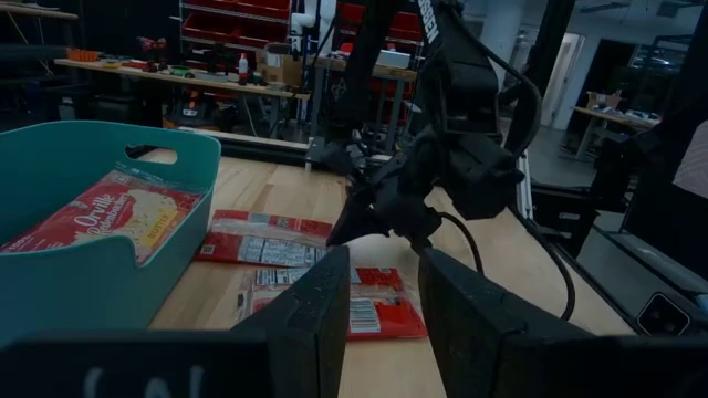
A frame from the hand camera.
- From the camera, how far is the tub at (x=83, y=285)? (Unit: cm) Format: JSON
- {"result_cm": 21.8}
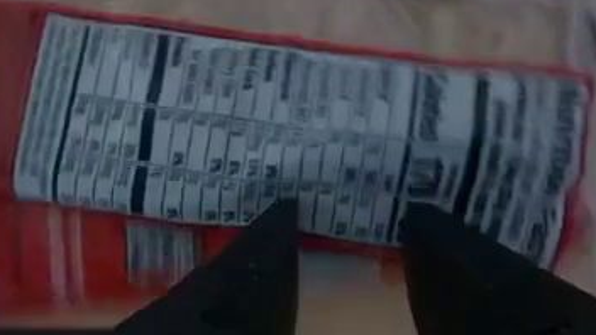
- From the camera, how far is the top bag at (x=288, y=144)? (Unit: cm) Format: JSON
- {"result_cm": 11.1}
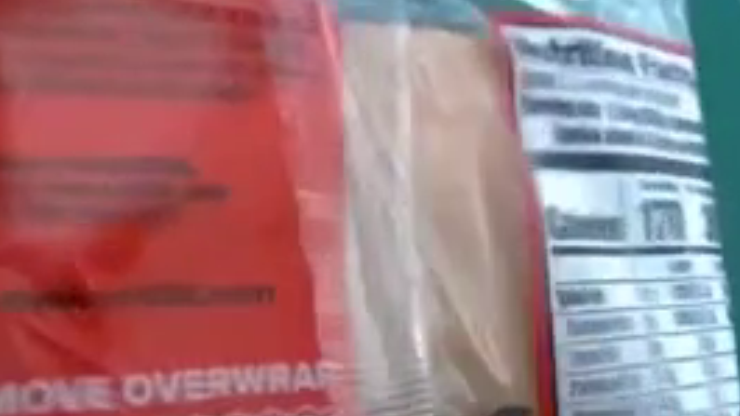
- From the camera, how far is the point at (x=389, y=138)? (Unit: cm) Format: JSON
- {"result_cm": 11.7}
